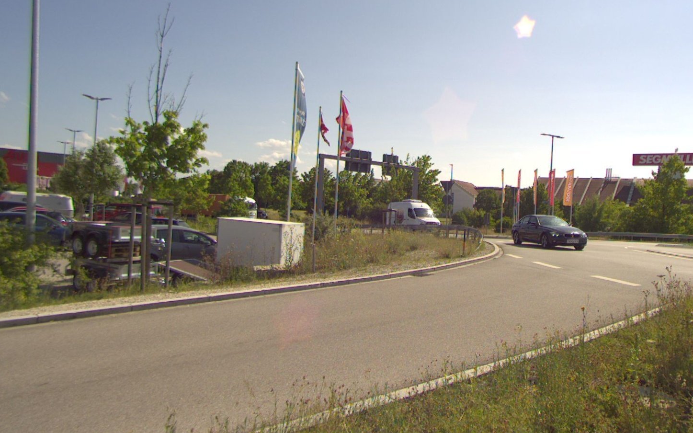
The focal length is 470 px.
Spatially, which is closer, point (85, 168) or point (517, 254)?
point (517, 254)

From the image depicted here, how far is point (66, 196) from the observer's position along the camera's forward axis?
126 feet

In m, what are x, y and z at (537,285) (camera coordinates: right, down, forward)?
(3.58, 1.25, 8.55)

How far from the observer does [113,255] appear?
44.1ft

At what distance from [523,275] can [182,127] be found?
7859 mm

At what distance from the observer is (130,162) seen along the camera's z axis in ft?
31.4

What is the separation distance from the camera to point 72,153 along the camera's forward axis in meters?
32.4

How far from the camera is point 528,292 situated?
8.08 m

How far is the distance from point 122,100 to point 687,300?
33.1 ft

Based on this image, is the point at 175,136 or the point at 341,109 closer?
the point at 175,136

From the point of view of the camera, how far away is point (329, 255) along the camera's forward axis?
481 inches

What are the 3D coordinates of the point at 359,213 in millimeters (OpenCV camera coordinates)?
(2248, -451, 76104)

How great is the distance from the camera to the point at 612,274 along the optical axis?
10045 mm

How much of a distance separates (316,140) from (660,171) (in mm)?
40475

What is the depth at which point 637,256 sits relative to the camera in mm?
14469

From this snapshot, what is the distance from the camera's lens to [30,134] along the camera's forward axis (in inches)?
378

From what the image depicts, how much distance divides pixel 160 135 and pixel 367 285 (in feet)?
17.6

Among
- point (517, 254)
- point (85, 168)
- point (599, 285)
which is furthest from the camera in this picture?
point (85, 168)

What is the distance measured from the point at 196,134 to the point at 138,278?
301 centimetres

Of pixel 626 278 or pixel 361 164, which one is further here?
pixel 361 164

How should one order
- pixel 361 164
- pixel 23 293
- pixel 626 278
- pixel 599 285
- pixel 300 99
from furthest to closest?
pixel 361 164, pixel 300 99, pixel 626 278, pixel 599 285, pixel 23 293

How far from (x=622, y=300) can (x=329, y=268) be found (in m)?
6.70

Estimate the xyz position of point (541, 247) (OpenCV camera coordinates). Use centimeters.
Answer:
(735, 114, 1708)
